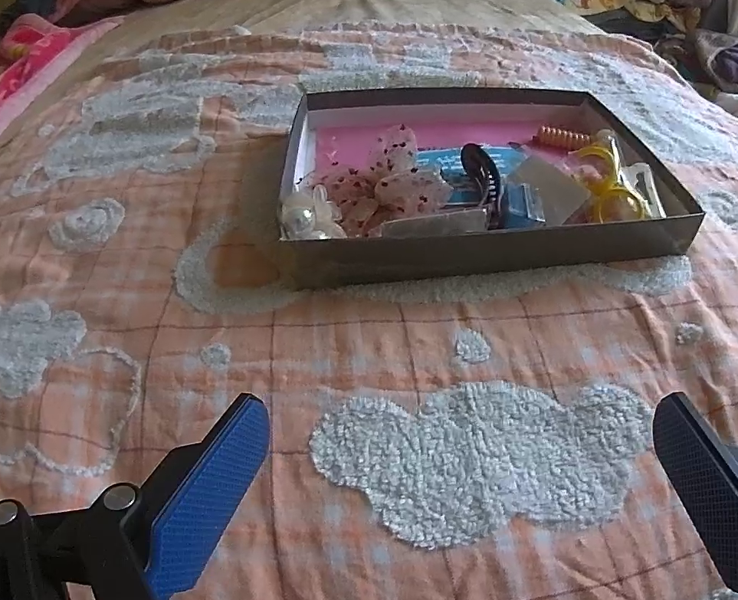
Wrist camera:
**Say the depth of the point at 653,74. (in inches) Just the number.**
23.6

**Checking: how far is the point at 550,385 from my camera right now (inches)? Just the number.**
9.7

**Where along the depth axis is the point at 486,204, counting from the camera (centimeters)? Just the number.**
30.2

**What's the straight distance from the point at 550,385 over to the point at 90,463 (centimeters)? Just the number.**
26.4

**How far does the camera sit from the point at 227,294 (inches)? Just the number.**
11.7

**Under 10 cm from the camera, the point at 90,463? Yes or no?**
no

